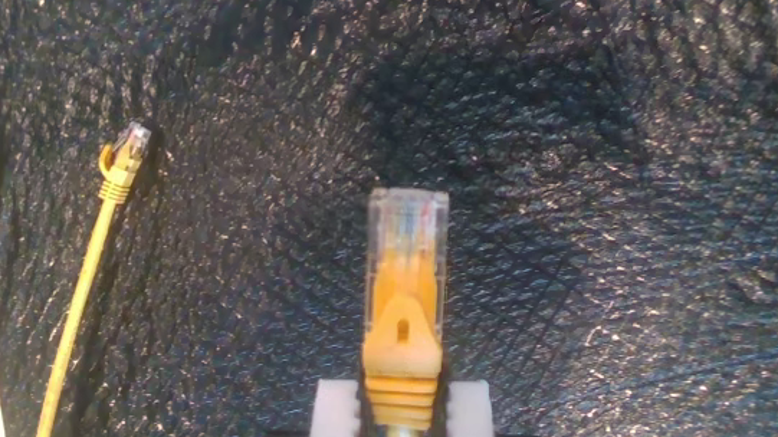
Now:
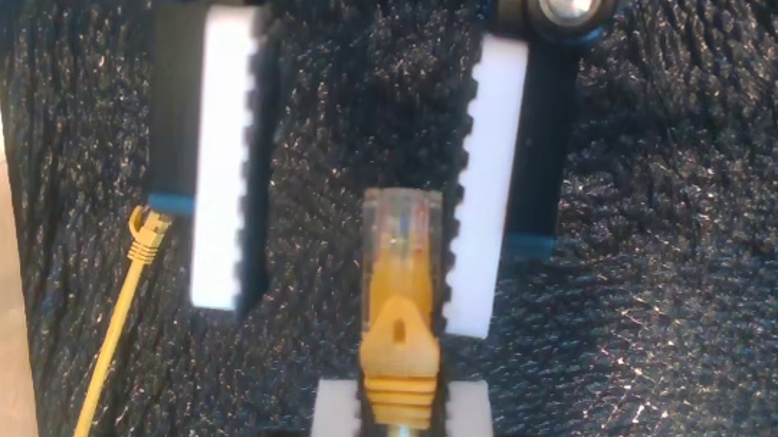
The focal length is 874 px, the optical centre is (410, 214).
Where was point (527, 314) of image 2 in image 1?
[479, 244]
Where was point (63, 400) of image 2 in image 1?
[20, 344]
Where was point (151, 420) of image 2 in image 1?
[109, 361]
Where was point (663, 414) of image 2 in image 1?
[614, 337]
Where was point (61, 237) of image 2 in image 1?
[8, 181]
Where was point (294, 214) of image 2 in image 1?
[244, 152]
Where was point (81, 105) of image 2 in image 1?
[22, 46]
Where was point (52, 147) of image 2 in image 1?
out of view
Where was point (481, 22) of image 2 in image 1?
out of view
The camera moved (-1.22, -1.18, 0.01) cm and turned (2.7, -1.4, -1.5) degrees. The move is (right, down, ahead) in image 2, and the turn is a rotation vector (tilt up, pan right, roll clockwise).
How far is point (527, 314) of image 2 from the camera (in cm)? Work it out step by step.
In image 1: (479, 244)
Lens distortion: small
Corrected for the turn = (479, 244) rotated by (-2.7, 1.4, 1.5) degrees = (499, 288)
Disparity in x = 499 - 527 = -28 px
Pixels from centre = 499 - 410 = 89 px
Depth = (focal length * move right - pixels from centre * move ahead) / disparity = (874 * (-1.22) - 89 * 0.01) / (-28) = (-1066.28 - 0.89) / (-28) = -1067.17 / (-28) = 38.1 cm
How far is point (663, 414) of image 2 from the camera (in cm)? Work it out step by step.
In image 1: (614, 337)
Lens distortion: small
Corrected for the turn = (614, 337) rotated by (-2.7, 1.4, 1.5) degrees = (634, 386)
Disparity in x = 634 - 663 = -29 px
Pixels from centre = 634 - 410 = 224 px
Depth = (focal length * move right - pixels from centre * move ahead) / disparity = (874 * (-1.22) - 224 * 0.01) / (-29) = (-1066.28 - 2.24) / (-29) = -1068.52 / (-29) = 36.8 cm
